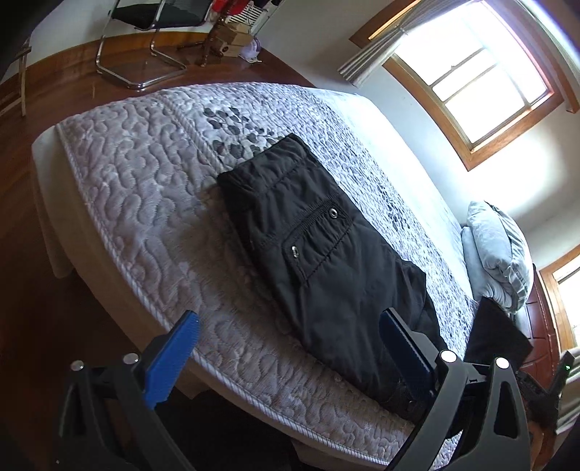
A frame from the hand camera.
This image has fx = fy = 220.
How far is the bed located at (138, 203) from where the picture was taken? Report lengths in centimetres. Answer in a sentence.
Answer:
From where the picture was taken, the bed located at (138, 203) is about 18.6 centimetres away.
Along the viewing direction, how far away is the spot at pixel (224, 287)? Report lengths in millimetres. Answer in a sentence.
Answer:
The spot at pixel (224, 287) sits 211 millimetres from the camera.
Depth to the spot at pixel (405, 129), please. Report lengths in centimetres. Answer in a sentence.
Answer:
Seen from the camera, the spot at pixel (405, 129) lies at a depth of 156.5 centimetres.
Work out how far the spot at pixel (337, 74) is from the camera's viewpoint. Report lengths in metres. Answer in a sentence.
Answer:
Measured from the camera, the spot at pixel (337, 74) is 1.505 metres away.
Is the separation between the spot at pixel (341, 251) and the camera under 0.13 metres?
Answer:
no
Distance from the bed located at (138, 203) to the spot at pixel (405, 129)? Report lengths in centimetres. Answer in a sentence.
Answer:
Measured point to point, the spot at pixel (405, 129) and the bed located at (138, 203) are 205.9 centimetres apart.
